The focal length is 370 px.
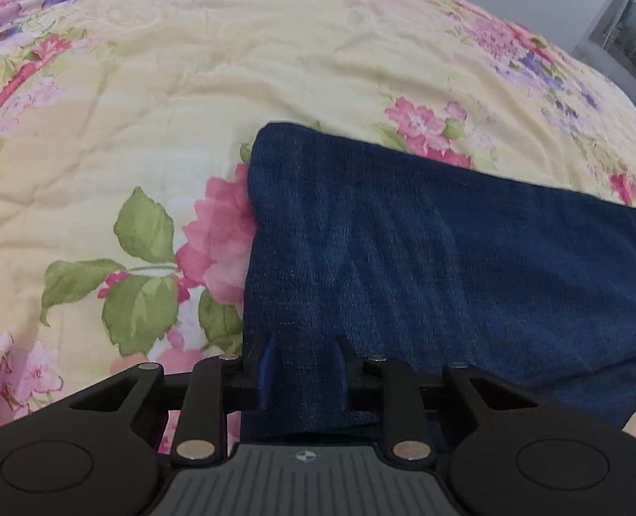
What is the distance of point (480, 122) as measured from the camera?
367 millimetres

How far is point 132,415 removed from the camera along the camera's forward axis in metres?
0.066

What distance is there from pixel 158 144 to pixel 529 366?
0.309m

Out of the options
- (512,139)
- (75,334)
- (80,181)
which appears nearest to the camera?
(75,334)

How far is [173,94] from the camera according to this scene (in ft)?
0.855

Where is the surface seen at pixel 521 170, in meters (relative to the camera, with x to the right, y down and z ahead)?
(0.229, -0.098, 0.356)

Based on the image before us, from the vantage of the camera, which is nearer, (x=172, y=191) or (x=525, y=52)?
(x=172, y=191)

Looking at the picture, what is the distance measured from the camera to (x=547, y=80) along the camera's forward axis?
0.531 metres

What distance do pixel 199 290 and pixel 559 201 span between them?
364 mm

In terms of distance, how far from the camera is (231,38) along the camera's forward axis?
0.317 m

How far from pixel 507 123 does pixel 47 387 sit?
49.9 centimetres

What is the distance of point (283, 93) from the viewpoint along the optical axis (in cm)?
29.4

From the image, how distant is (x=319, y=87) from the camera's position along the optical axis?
1.034ft

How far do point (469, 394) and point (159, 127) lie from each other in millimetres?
262

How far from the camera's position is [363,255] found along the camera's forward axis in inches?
8.90

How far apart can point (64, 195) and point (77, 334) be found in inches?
3.80

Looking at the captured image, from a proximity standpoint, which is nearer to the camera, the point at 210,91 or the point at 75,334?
the point at 75,334

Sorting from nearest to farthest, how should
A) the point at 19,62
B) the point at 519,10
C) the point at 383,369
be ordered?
the point at 383,369
the point at 19,62
the point at 519,10

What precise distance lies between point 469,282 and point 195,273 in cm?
18.2

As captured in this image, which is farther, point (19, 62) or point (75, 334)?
point (19, 62)

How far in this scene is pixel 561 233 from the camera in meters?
0.305

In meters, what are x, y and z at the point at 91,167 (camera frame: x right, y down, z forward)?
(-0.155, -0.062, 0.210)

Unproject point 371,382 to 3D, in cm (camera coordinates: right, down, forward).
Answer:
(1.5, 3.5, 9.8)
